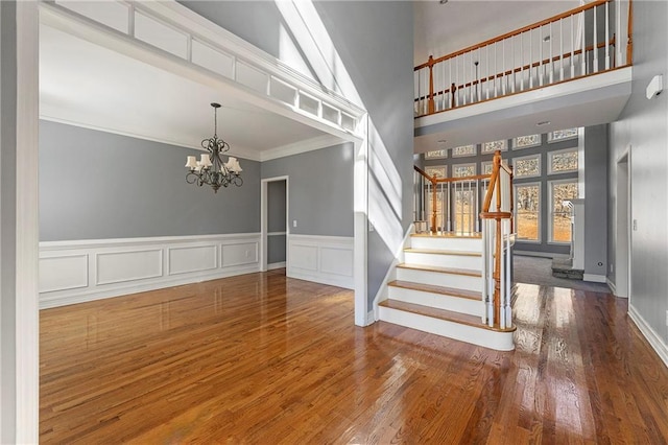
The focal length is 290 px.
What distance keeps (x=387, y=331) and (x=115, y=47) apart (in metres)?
3.24

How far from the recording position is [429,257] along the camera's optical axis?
158 inches

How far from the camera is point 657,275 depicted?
8.95ft

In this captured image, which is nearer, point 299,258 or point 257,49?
point 257,49

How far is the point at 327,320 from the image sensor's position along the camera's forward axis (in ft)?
11.8

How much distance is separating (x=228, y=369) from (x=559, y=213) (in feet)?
33.6

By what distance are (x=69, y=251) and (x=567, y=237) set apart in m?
11.8

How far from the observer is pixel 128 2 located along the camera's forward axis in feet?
4.97

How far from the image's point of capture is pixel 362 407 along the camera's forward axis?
192cm

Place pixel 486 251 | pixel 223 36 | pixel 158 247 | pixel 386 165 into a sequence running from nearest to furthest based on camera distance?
pixel 223 36 < pixel 486 251 < pixel 386 165 < pixel 158 247

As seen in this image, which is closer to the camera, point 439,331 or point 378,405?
point 378,405

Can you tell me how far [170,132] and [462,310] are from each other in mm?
5586

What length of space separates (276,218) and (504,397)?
6176mm

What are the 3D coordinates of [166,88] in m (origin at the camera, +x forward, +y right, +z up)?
(3.65, -2.12, 1.70)

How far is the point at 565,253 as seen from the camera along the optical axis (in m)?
8.70

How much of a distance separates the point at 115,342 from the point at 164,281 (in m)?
2.50

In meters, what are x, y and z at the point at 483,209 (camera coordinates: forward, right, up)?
(2.88, 1.50, 0.13)

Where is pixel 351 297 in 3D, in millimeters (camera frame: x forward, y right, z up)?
(4703, 281, -1216)

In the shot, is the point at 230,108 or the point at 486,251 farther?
the point at 230,108

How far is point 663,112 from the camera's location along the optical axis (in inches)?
101

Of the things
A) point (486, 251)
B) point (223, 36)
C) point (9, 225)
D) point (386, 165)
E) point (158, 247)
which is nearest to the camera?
point (9, 225)

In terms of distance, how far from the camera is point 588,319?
3520 mm

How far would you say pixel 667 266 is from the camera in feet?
8.16
